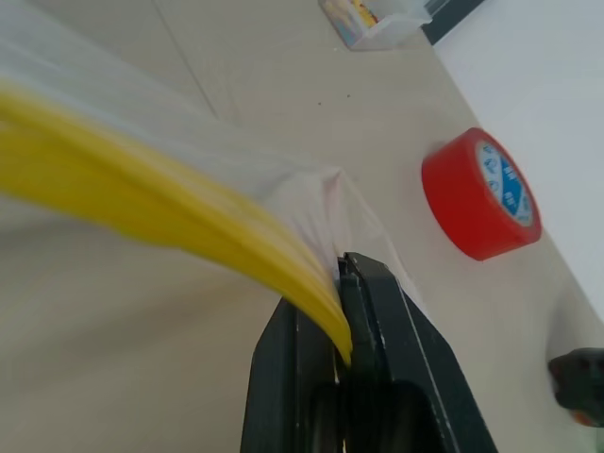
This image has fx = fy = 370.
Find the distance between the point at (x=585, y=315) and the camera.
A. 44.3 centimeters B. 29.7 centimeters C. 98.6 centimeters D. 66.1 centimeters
A.
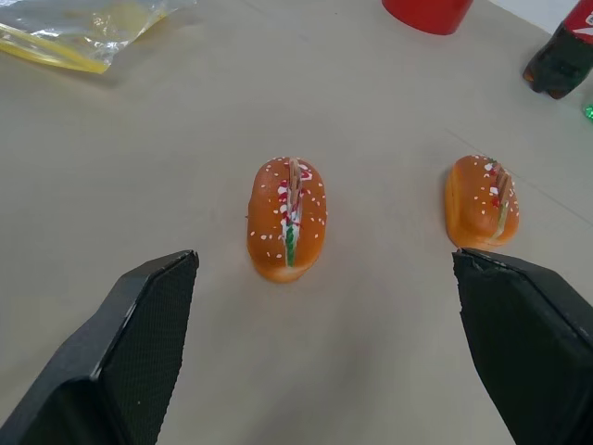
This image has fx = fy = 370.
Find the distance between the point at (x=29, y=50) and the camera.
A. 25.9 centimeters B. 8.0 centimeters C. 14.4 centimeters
A.
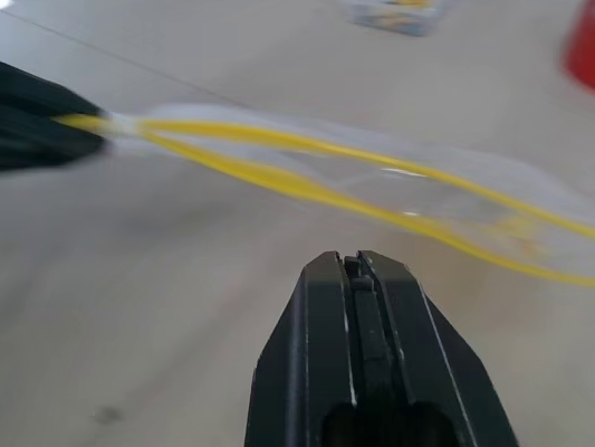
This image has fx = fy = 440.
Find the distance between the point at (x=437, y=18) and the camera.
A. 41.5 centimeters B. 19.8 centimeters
A.
